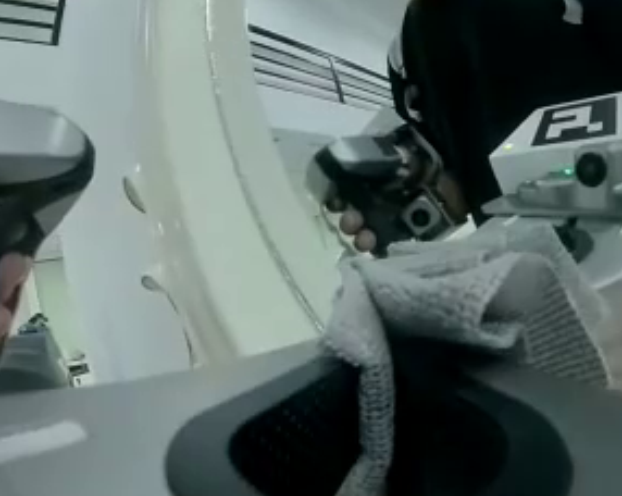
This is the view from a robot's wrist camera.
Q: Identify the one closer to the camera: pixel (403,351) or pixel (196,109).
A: Pixel (403,351) is closest.
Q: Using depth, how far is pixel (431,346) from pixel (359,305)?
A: approx 2.5 cm
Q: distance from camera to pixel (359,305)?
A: Estimated at 9.7 cm.
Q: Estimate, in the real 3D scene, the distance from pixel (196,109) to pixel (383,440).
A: They're about 16.9 cm apart.
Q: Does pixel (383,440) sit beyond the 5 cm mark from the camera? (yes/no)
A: Yes
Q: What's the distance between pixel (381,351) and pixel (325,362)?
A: Estimated: 1.6 cm.
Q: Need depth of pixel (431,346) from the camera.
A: Around 9.5 cm.
